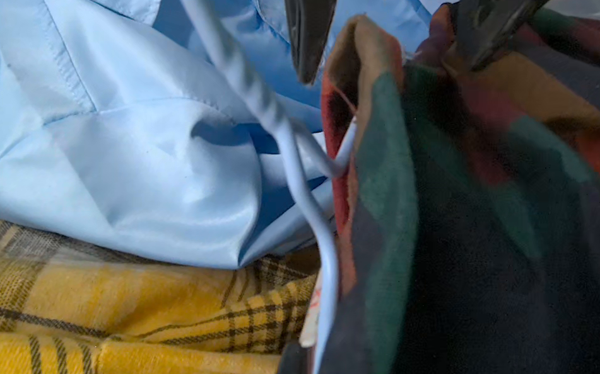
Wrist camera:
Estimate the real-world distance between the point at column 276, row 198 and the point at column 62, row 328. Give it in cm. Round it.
I'd say 12 centimetres.
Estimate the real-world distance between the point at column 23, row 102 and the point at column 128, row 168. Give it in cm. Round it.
I'd say 6 centimetres.
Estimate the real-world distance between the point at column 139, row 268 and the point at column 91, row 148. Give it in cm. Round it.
I'd say 6 centimetres.
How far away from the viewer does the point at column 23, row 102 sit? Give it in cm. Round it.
Around 21 centimetres.
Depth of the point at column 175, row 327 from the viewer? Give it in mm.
222 millimetres from the camera.
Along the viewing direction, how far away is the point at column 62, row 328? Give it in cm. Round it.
Its depth is about 20 centimetres.
